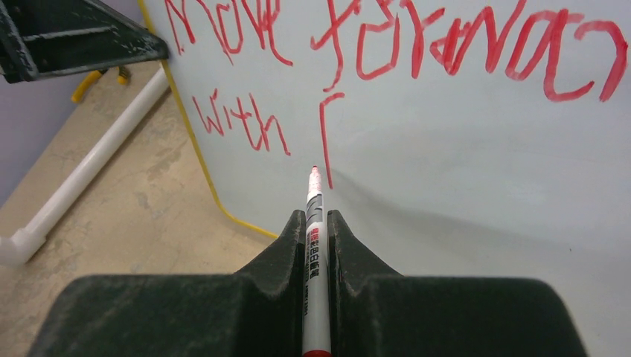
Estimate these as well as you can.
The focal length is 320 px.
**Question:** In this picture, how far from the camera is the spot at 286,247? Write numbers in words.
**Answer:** Ten centimetres

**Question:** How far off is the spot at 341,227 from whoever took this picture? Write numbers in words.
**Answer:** Twelve centimetres

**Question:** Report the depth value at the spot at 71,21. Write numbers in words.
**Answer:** Twenty-one centimetres

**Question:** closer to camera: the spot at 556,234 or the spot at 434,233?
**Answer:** The spot at 556,234

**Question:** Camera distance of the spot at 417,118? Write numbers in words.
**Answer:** Seventeen centimetres

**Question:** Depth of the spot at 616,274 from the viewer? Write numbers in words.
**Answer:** Sixteen centimetres

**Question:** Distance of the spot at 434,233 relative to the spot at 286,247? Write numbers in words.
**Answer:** Fourteen centimetres

